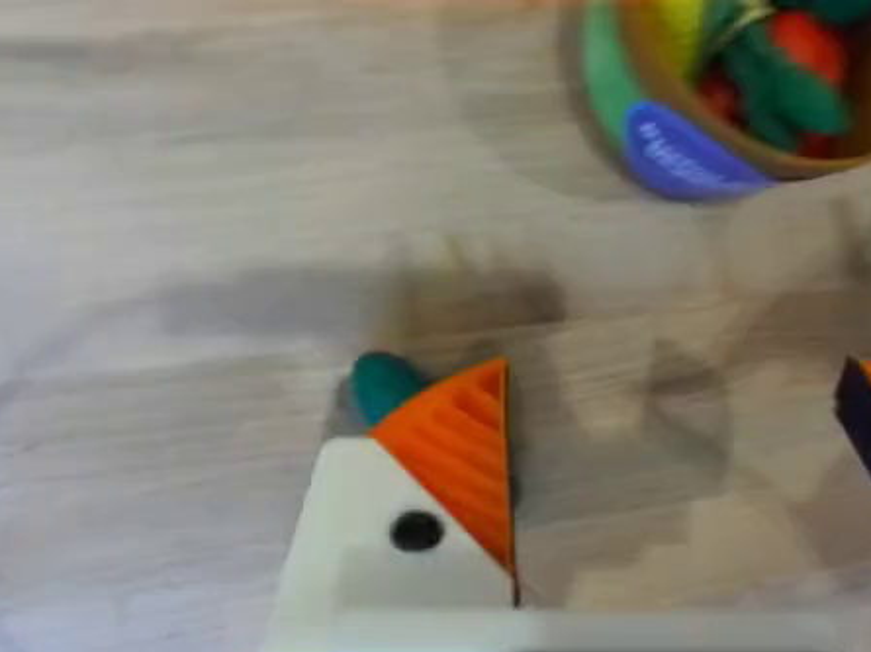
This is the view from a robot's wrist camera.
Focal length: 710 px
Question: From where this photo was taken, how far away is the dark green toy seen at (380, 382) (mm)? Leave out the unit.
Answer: 282

